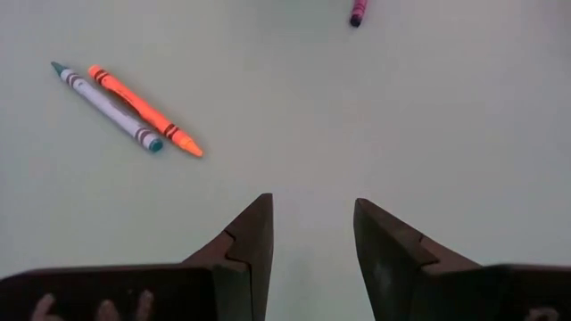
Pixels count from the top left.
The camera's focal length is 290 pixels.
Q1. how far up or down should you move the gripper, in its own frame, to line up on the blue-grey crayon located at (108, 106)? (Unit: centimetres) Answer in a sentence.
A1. In the gripper's own frame, the blue-grey crayon located at (108, 106)'s up/down displacement from the approach line is 2.7 centimetres up.

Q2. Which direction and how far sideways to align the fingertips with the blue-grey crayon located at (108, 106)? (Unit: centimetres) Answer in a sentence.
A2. Centering the tool tip on the blue-grey crayon located at (108, 106) calls for a sideways translation of 11.9 centimetres to the left.

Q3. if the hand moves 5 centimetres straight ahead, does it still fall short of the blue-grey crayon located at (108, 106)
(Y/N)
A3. Y.

